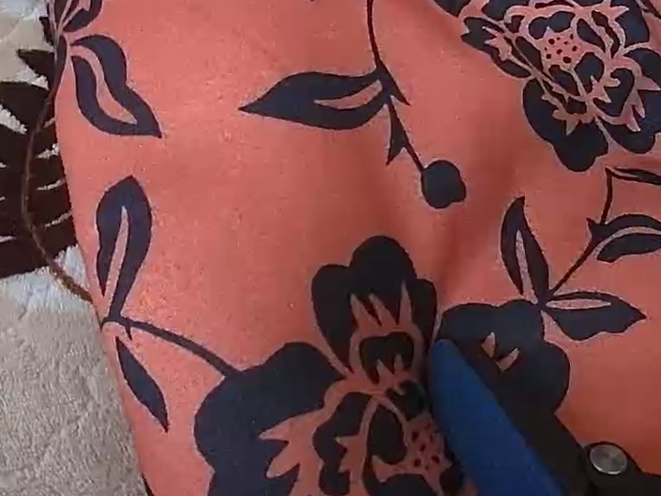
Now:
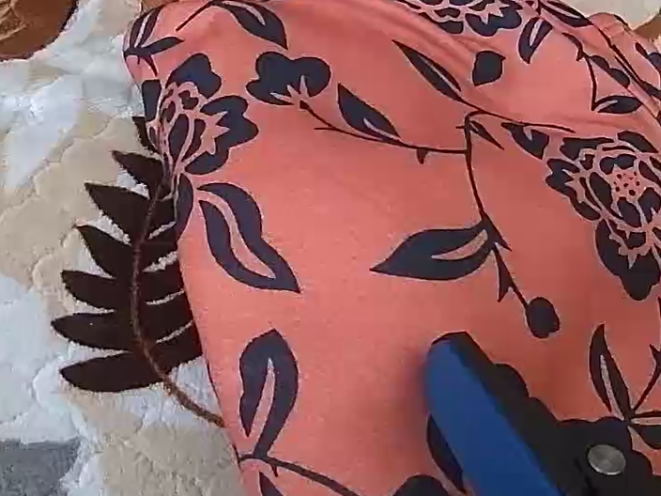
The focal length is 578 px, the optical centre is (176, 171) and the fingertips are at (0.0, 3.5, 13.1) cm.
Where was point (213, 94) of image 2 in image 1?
out of view
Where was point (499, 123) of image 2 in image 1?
out of view
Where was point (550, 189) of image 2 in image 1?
[466, 45]
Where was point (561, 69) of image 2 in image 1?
out of view
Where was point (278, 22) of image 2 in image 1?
out of view
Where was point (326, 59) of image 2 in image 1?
out of view
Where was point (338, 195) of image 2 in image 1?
[210, 32]
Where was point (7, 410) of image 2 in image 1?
out of view
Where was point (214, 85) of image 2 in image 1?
out of view
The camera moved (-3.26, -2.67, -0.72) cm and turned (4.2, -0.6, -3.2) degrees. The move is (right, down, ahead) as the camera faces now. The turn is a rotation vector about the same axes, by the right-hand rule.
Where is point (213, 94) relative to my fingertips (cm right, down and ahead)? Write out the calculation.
In image 1: out of view, so can't triangulate
Depth ~ 17.3 cm
Right of the camera = (x - centre x) * depth / focal length = (213 - 176) * 17.3 / 578 = 1.1 cm
Down from the camera = (y - centre y) * depth / focal length = (94 - 171) * 17.3 / 578 = -2.3 cm
Offset = (right, down, depth) - fingertips = (1.1, -2.3, 17.3) - (0.0, 3.5, 13.1) = (1.1, -5.8, 4.2) cm
Between the fingers? no
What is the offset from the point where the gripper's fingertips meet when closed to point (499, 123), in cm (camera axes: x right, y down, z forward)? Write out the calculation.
In image 1: out of view, so can't triangulate
Depth ~ 18.1 cm
Right of the camera ~ 11.4 cm
Down from the camera ~ -1.7 cm
Offset = (right, down, depth) - fingertips = (11.4, -1.7, 18.1) - (0.0, 3.5, 13.1) = (11.4, -5.2, 5.0) cm
Between the fingers? no
